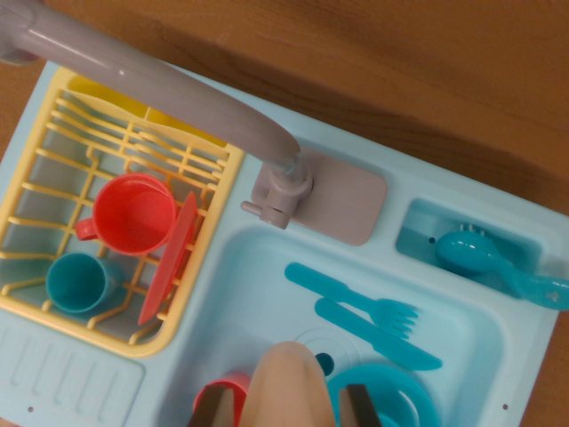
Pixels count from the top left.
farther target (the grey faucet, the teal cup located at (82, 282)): The teal cup.
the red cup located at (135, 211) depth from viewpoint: 42.8 centimeters.
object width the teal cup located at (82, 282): 5.3 centimeters.
